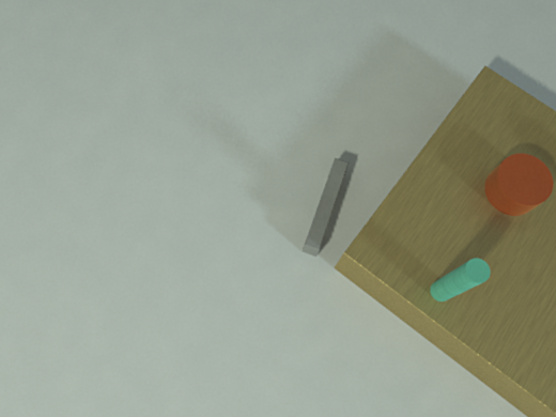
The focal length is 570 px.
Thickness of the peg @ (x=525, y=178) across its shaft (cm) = 3.6
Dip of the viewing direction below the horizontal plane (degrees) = 72
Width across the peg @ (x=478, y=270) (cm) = 1.3
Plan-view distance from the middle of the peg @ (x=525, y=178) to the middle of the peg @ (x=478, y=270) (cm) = 8.9
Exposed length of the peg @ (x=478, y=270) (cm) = 6.4
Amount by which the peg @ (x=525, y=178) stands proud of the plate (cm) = 2.3
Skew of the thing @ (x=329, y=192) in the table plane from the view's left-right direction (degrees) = 70
